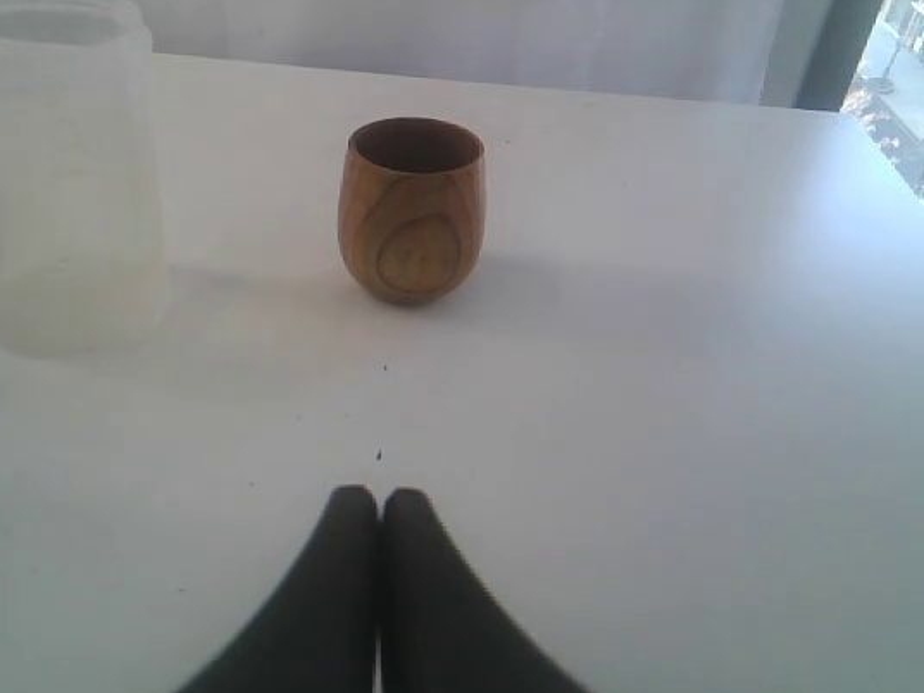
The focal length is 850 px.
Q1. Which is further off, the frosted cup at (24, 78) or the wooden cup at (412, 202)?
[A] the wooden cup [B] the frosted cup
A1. A

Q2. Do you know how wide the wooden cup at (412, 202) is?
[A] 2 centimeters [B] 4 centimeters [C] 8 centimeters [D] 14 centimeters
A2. C

